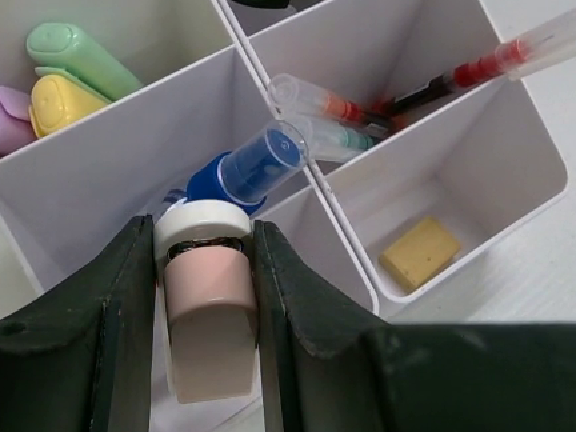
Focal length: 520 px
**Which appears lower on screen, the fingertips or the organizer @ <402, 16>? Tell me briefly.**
The fingertips are lower in the 2D image.

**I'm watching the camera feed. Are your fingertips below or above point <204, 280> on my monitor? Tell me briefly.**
The fingertips appear above point <204, 280> in the image.

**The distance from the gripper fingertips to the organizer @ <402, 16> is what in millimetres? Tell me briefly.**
approx 135 millimeters

